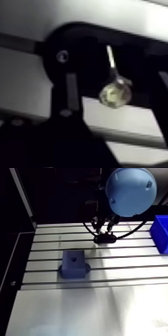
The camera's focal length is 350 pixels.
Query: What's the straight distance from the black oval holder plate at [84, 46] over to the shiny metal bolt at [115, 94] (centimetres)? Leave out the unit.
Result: 4.6
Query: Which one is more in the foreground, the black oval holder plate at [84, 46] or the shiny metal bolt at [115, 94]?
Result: shiny metal bolt
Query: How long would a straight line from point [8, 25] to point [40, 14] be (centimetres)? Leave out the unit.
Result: 2.1
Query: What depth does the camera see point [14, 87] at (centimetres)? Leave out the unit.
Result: 22.6
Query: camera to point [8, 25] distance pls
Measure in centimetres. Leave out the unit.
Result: 21.2
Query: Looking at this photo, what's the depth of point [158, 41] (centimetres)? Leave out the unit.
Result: 22.1
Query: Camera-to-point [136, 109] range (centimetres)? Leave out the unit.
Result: 24.2
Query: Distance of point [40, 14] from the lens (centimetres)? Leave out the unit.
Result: 21.3
